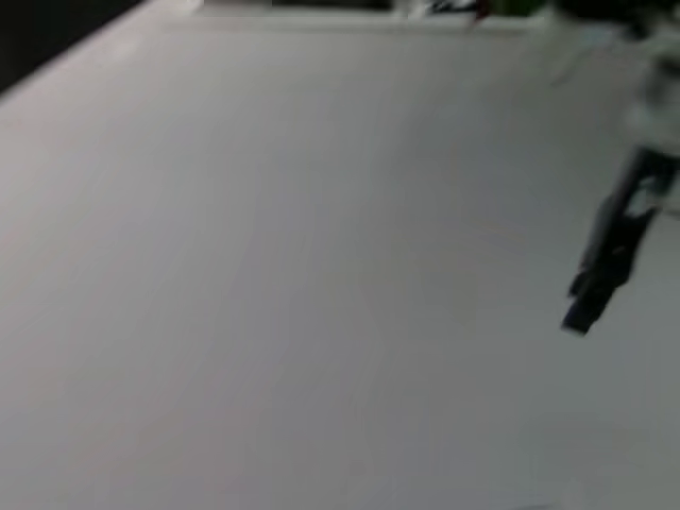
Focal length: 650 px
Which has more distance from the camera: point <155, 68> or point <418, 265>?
point <155, 68>
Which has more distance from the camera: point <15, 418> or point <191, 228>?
point <191, 228>
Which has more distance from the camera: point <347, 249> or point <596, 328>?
point <347, 249>
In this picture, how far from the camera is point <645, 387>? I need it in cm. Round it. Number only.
33
